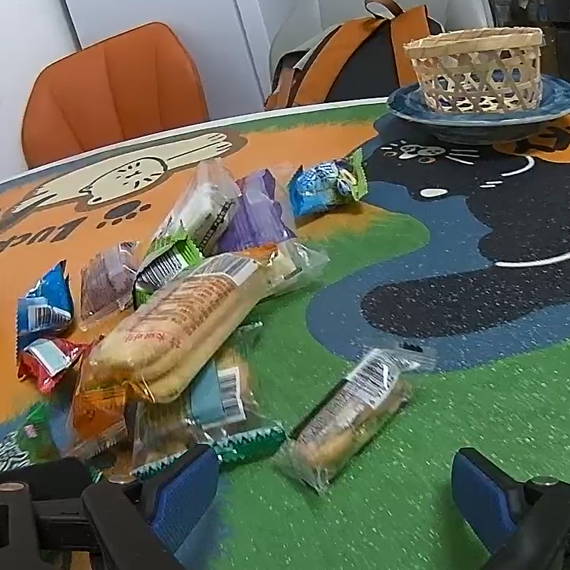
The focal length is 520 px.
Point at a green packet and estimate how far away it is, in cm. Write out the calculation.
Pixel: (172, 253)
Endpoints: (135, 280), (192, 240)
Span in the image = √((192 − 135)² + (280 − 240)²) = 70 px
True span ≈ 3.5 cm
Distance = focal length × true span ÷ span in the image = 520 × 3.5 ÷ 70 = 26.0 cm
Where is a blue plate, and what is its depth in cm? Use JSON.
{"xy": [561, 100], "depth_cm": 35.2}
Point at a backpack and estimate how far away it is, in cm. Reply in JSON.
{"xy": [357, 59], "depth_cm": 76.9}
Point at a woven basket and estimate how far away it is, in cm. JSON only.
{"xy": [469, 71], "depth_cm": 33.2}
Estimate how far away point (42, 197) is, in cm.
55.4
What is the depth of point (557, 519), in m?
0.079
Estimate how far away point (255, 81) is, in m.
1.131
